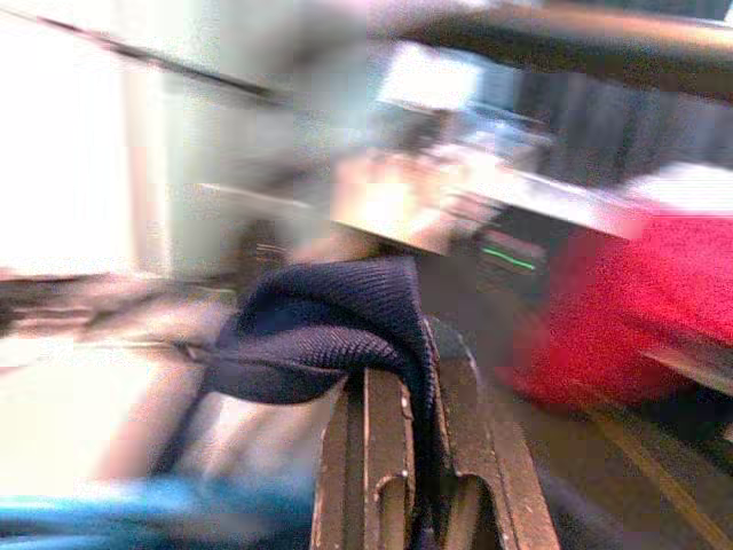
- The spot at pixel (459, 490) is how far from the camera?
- About 6.4 cm.
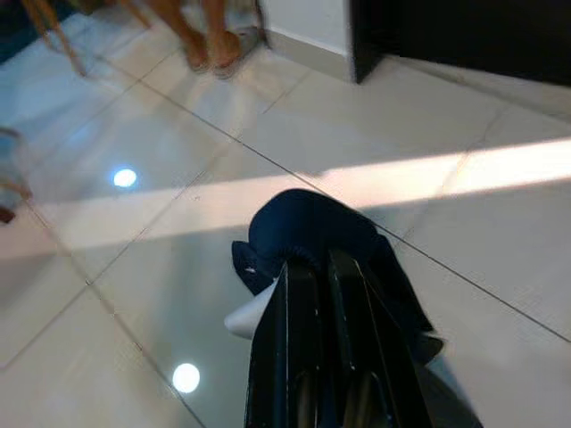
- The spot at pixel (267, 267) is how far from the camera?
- About 10.9 cm.
